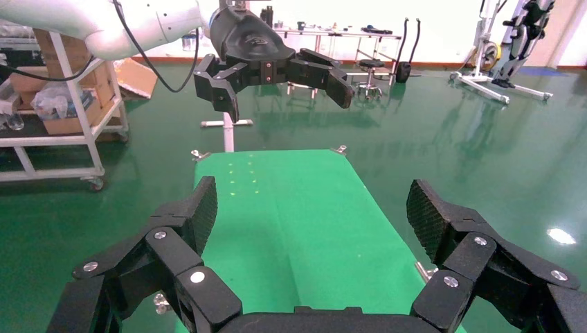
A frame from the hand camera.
**Question:** I want to know how far the spot at pixel 131,152 is from the camera.
**Answer:** ~2.59 m

**Question:** Which would the camera see as farther away: the spot at pixel 291,153 or the spot at pixel 522,53?
**Answer:** the spot at pixel 522,53

**Question:** What's the as-the-crow-flies distance from the spot at pixel 131,152 to the spot at pixel 522,53?
**Answer:** ~5.28 m

**Question:** Which of these two is further from the camera: the spot at pixel 421,144, the spot at pixel 73,220?
**Answer:** the spot at pixel 421,144

**Question:** How far is the spot at pixel 542,168 from me, looking through this camera?
**Answer:** ~2.82 m

**Question:** Tell me the distance between the camera and the spot at pixel 567,37.
**Answer:** ~5.53 m

**Question:** Between the spot at pixel 291,153 and the spot at pixel 567,37, what's the distance?
**Answer:** ~7.00 m

